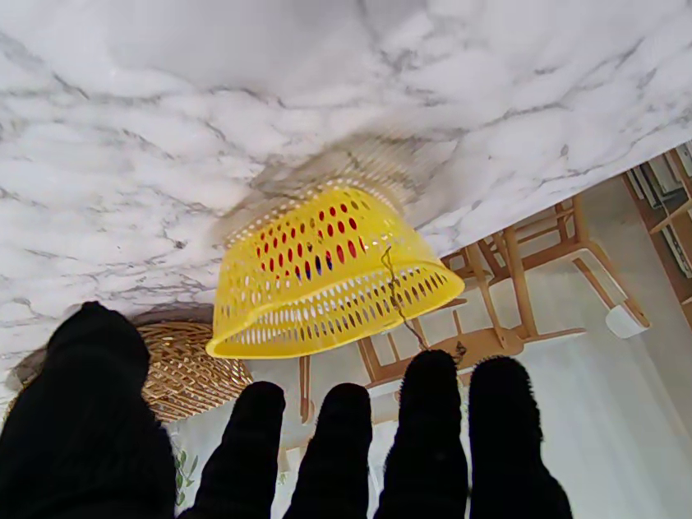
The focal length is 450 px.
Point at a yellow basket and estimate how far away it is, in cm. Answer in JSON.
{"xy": [309, 293], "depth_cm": 23.9}
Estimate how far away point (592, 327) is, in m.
0.69
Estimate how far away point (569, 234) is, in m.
0.71
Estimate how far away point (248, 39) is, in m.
0.16
